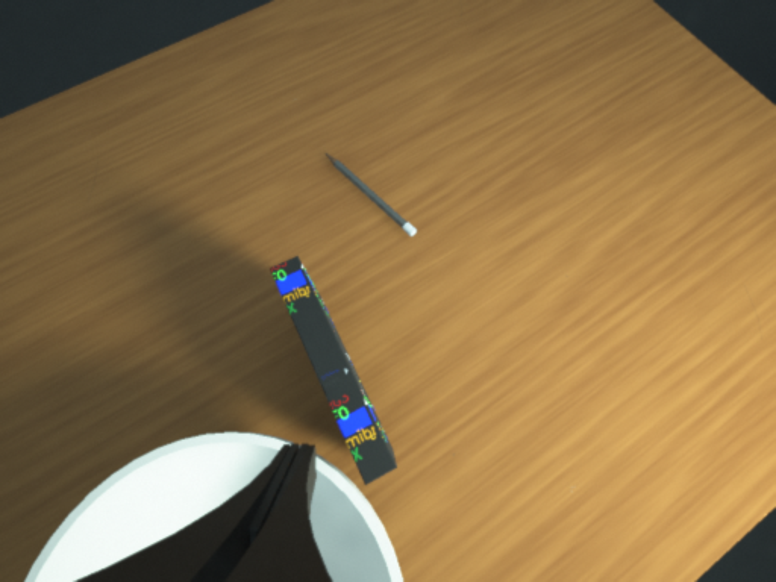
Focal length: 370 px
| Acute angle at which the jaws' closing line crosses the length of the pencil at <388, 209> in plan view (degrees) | 44 deg |
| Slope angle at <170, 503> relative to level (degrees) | 47 deg |
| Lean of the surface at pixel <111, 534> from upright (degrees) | 28 deg |
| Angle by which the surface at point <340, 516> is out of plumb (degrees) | 45 deg |
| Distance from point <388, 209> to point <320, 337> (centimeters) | 15.1 centimeters |
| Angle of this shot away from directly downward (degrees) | 17 deg |
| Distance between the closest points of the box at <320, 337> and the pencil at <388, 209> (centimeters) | 8.8 centimeters |
